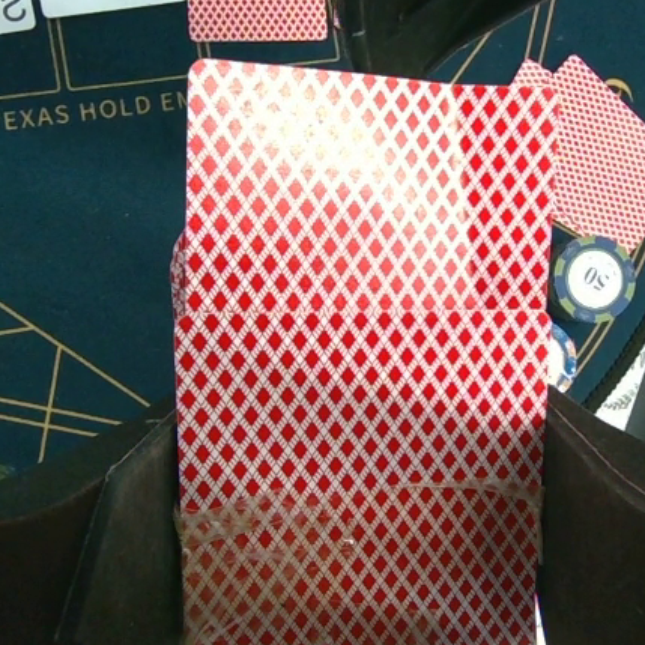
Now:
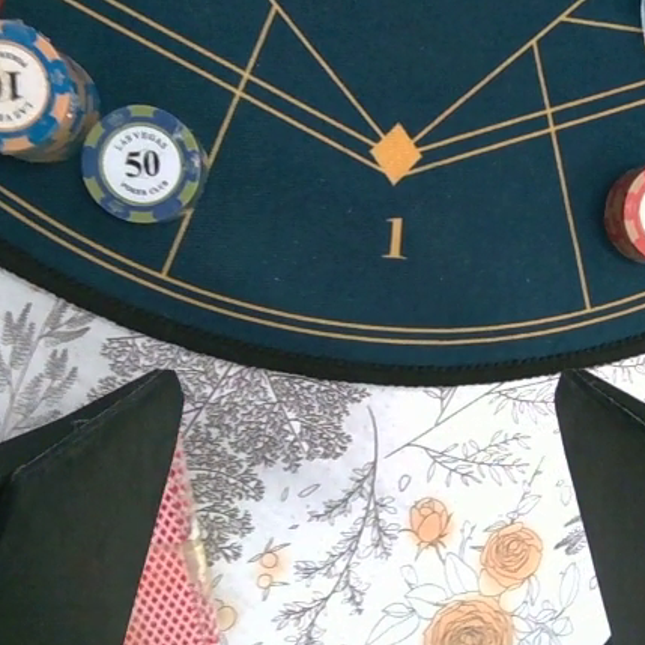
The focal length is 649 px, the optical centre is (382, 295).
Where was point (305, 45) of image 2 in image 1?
[93, 370]
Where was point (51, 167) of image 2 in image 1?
out of view
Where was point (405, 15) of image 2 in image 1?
[172, 322]
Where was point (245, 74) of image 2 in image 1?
[48, 408]
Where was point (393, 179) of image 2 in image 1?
hidden
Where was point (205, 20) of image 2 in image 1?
[3, 375]
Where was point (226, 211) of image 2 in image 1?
hidden
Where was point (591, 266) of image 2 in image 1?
hidden
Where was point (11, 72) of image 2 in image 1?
out of view
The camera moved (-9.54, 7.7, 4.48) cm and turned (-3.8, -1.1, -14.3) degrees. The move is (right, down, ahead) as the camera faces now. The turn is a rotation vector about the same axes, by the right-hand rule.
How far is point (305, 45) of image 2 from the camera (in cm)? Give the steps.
Same point in image 1: (93, 370)
Lens distortion: small
With the camera's turn undone = (93, 370) rotated by (3.8, 1.1, 14.3) degrees = (104, 255)
Shift in y = 255 - 45 = 210 px
Pixels from centre = 255 - 295 = -40 px
Depth = (focal length · move down - pixels from centre · move ahead) / shift = (649 · 7.7 - (-40) · 4.48) / 210 = (4997.3 - (-179.2)) / 210 = 5176.5 / 210 = 24.6 cm
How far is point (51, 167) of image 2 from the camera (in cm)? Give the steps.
Same point in image 1: out of view, so can't triangulate
Estimated depth ≈ 23.6 cm
